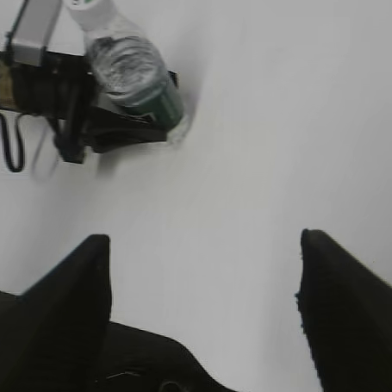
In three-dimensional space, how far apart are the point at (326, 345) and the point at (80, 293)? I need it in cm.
5.8 cm.
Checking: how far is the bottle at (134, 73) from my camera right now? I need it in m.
0.344 m.
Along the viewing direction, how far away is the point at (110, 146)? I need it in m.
0.408 m.
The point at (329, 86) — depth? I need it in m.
0.416 m.
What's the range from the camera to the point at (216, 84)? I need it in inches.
17.8 in.
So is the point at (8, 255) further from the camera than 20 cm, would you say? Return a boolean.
True
